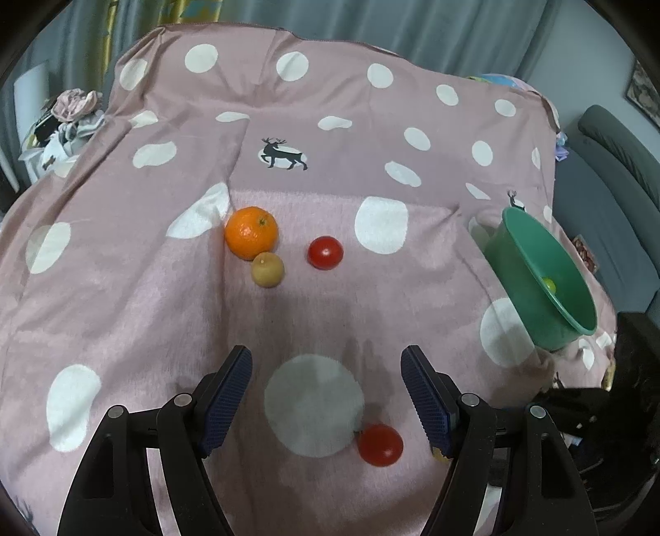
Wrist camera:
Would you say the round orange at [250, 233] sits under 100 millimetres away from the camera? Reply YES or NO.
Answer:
NO
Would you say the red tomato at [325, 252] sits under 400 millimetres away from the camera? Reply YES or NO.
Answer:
YES
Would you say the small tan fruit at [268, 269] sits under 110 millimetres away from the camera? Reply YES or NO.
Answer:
NO
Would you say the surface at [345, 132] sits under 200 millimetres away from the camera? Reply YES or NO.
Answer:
NO
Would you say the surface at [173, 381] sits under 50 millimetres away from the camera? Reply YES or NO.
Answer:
NO
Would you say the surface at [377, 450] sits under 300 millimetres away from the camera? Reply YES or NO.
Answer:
YES
